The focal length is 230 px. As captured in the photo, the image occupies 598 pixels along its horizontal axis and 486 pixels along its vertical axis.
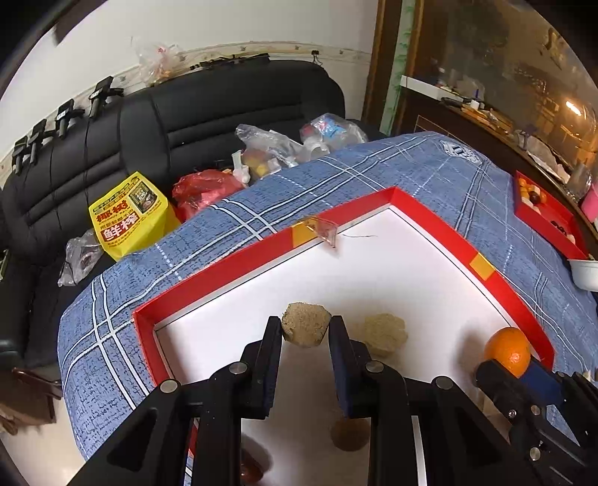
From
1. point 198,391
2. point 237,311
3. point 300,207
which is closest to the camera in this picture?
point 198,391

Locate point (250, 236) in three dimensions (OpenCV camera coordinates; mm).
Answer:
(-42, -24, 187)

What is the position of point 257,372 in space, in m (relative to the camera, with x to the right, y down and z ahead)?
(-0.016, 0.040, 0.077)

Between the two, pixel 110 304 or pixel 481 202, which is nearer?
pixel 110 304

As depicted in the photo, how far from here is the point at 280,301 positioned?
0.158 m

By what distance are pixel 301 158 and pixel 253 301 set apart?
699 mm

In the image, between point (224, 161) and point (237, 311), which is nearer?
point (237, 311)

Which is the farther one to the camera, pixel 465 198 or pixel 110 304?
pixel 465 198

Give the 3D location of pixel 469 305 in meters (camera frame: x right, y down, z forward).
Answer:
(0.152, 0.036, 0.165)

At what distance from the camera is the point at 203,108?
698mm

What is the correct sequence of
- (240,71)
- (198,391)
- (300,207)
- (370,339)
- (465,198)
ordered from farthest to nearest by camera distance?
(240,71) → (465,198) → (300,207) → (370,339) → (198,391)

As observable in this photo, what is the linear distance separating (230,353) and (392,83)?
4.656 ft

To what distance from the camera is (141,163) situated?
2.181ft

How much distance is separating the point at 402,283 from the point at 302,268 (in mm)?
83

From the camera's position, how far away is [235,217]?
0.199 m

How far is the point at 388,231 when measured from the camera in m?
0.210

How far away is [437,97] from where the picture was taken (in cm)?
60.4

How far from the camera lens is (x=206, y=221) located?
19.6 centimetres

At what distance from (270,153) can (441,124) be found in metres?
0.723

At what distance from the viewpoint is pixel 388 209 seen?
0.231 meters

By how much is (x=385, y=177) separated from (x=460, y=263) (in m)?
0.153

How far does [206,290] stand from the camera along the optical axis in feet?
0.478

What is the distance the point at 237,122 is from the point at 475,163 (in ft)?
2.832
